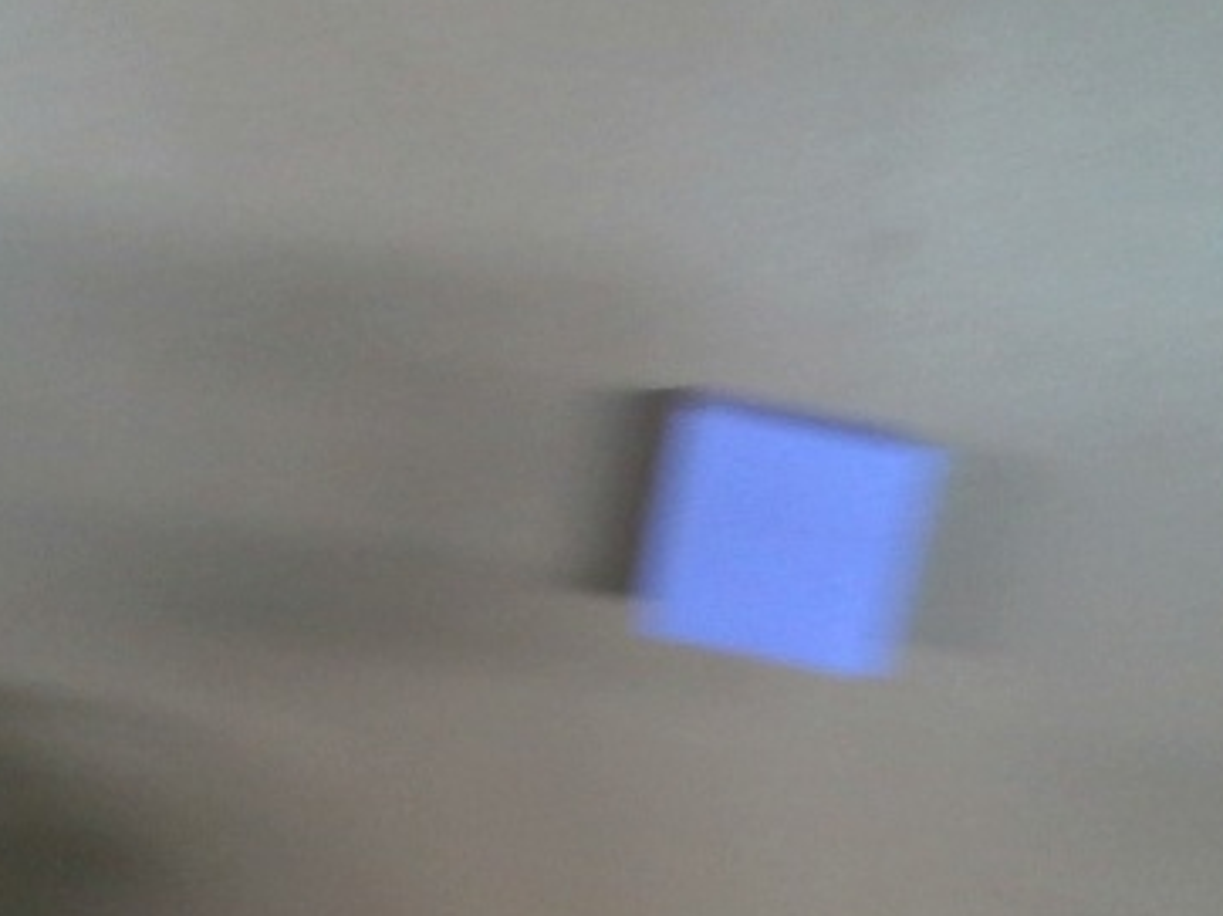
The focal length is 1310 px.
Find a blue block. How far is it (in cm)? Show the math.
Pixel: (792, 525)
Opposite edges: (761, 656), (811, 421)
Size in pixels = sqrt((811 - 761)**2 + (656 - 421)**2) = 240 px
Real size ~ 6.1 cm
Distance from the camera = focal length * real size / size in pixels = 1310 * 6.1 / 240 = 33.3 cm
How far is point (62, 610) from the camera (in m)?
0.425
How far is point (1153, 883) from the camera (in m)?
0.403
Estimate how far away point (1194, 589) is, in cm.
38.0
